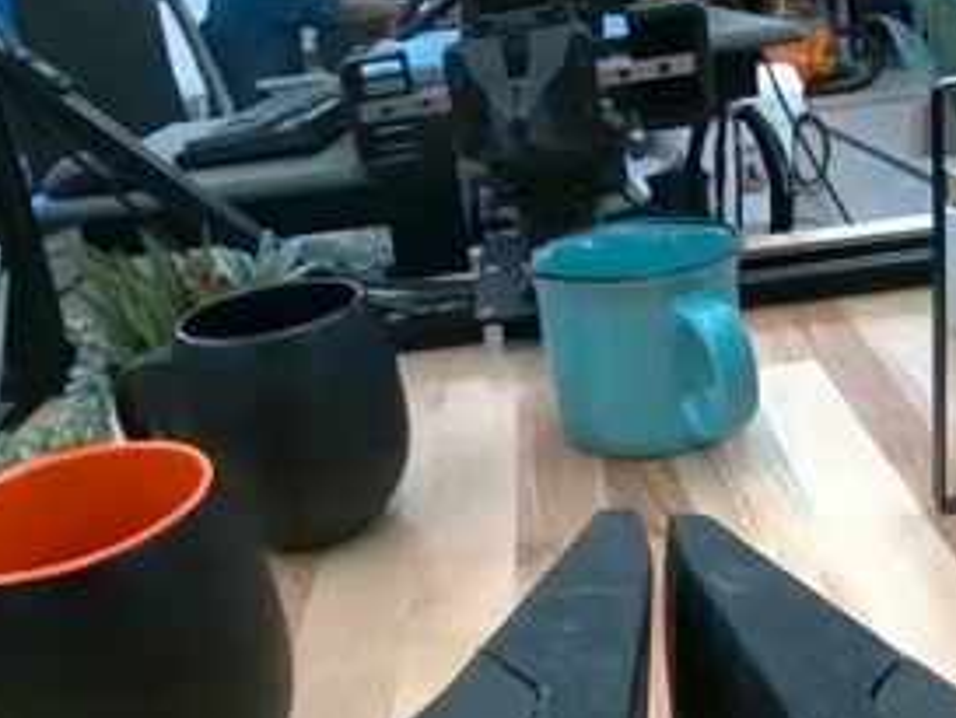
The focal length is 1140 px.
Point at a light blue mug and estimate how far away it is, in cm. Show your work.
Location: (649, 348)
Edges: (548, 353), (742, 324)
Apparent span = √((742 − 548)² + (353 − 324)²) = 196 px
Actual span ≈ 9.7 cm
Depth = focal length × actual span ÷ apparent span = 1140 × 9.7 ÷ 196 = 56.4 cm
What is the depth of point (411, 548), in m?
0.512
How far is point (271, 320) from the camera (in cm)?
53.7
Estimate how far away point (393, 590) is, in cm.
47.7
